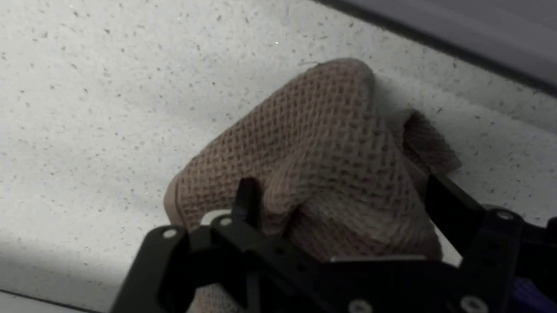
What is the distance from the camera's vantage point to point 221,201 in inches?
6.21

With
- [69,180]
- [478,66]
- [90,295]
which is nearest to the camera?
[478,66]

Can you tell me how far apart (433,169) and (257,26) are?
13.0 cm

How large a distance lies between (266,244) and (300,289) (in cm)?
2.0

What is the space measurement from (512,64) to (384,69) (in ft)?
0.186

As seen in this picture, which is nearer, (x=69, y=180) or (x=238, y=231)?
(x=238, y=231)

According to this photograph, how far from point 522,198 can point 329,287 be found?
0.622 feet

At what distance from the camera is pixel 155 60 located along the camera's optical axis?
180 mm

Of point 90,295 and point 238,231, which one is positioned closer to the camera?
point 238,231

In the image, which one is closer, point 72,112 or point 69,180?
point 72,112

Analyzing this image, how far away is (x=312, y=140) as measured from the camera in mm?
133

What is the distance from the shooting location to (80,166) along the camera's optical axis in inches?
8.77

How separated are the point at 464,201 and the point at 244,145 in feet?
0.321

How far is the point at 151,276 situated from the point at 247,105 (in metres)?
0.121

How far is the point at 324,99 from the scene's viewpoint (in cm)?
13.7

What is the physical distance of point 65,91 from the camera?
195 millimetres

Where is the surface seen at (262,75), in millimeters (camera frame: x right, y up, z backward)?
(-11, 43, -179)

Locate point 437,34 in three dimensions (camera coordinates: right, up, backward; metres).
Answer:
(0.070, 0.054, -0.143)

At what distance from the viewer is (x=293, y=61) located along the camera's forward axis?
173mm

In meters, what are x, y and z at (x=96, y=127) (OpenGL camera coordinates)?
(-0.119, 0.017, -0.206)

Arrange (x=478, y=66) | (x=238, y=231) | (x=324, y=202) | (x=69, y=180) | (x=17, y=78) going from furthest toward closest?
(x=69, y=180)
(x=17, y=78)
(x=478, y=66)
(x=324, y=202)
(x=238, y=231)

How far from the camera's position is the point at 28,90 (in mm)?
197

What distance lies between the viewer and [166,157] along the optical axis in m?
0.212
